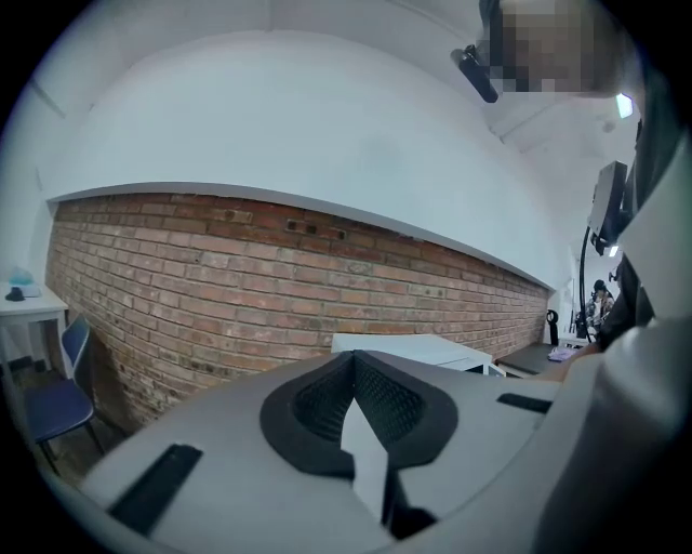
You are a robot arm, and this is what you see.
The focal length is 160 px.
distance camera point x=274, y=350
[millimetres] Approximately 546 millimetres.
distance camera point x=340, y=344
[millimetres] Approximately 480 millimetres.
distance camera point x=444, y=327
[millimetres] Approximately 766 millimetres.
